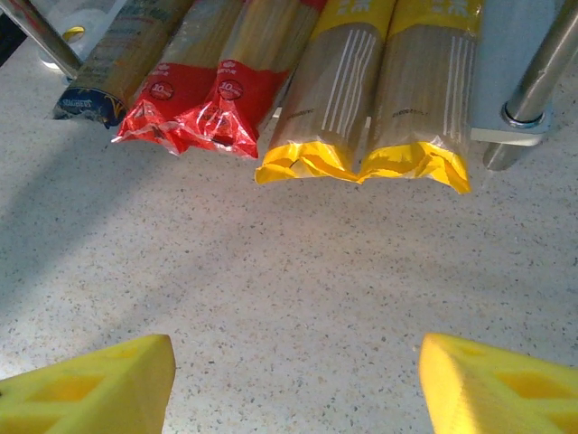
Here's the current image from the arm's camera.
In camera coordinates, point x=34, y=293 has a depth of 36.9 centimetres.
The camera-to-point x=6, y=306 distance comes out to 36.8 centimetres.
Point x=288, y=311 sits 31.3 centimetres from the camera.
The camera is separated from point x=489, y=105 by 28.8 centimetres.
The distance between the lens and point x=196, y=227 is 36.7 centimetres.
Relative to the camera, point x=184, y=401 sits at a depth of 29.6 centimetres.
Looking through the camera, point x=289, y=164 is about 27.6 centimetres away.
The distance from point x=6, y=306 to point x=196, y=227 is 21.8 centimetres.
